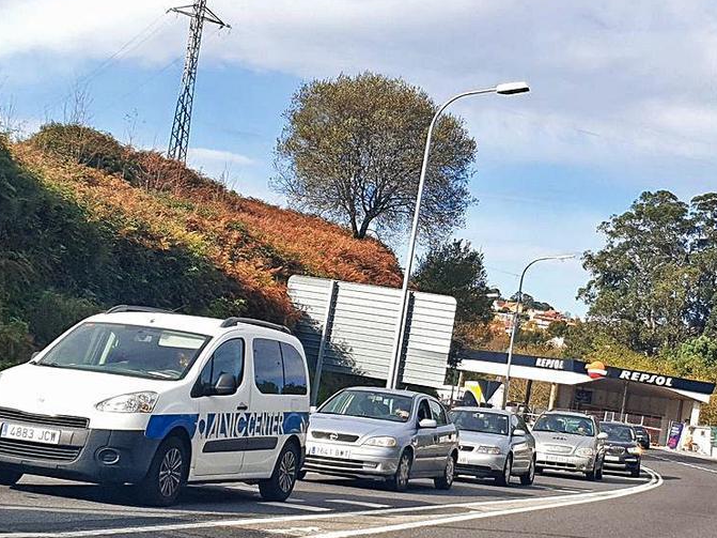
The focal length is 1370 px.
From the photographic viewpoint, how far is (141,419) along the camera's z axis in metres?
11.8

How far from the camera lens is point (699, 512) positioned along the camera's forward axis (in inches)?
824

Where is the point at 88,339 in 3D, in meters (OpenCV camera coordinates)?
(-2.51, 0.66, 13.08)

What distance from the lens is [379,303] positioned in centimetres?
3059

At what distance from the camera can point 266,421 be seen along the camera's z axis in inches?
555

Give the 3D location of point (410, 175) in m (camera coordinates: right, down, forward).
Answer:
(2.07, -3.68, 54.20)

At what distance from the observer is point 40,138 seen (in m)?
41.2

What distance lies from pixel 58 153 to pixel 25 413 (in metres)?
28.7

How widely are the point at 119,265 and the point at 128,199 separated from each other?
13.1ft

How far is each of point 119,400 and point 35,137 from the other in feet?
101

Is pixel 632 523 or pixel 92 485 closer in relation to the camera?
pixel 92 485

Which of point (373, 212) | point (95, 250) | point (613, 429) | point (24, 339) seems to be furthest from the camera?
point (373, 212)

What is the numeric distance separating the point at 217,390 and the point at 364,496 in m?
4.90

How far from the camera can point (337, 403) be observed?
20076mm

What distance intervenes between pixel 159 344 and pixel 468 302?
40.6m

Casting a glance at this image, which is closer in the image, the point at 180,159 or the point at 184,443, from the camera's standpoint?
the point at 184,443

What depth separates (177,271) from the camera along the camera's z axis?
1229 inches

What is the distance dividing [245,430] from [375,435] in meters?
5.33

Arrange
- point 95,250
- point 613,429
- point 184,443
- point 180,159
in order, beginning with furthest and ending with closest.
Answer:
point 180,159
point 613,429
point 95,250
point 184,443

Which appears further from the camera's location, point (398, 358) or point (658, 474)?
point (658, 474)

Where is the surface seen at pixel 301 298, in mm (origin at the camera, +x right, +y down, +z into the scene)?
(-1321, 704, 32491)

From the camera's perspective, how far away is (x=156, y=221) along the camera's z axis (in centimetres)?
3152

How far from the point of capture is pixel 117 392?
39.1ft
